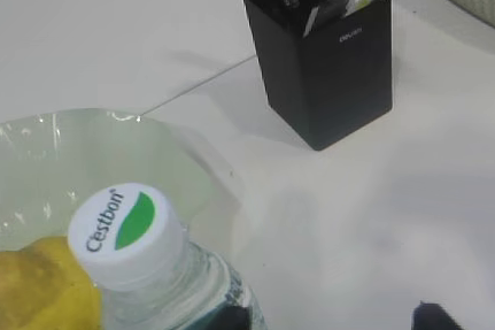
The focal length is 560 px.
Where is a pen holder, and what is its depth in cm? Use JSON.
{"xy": [326, 77], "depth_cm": 38.2}
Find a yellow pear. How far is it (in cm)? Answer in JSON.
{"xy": [38, 304], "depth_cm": 29.8}
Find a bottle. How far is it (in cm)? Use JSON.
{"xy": [163, 284], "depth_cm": 18.5}
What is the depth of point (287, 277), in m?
0.36
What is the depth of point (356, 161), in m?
0.42
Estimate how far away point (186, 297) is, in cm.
19.6
